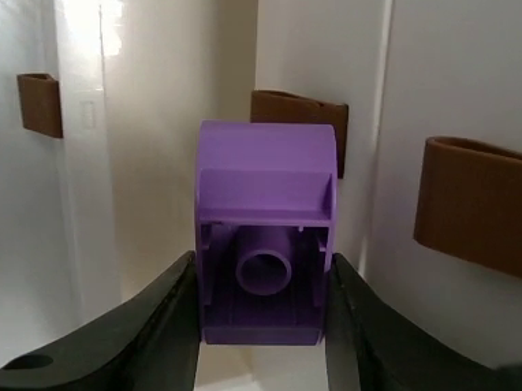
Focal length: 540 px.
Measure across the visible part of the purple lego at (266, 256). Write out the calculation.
Real size ≈ 5.6 cm
Opposite edges: (266, 123), (266, 343)
Apparent size = 343 − 123 = 220 px
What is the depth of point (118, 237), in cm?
26.7
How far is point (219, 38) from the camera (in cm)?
25.8
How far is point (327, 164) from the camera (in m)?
0.123
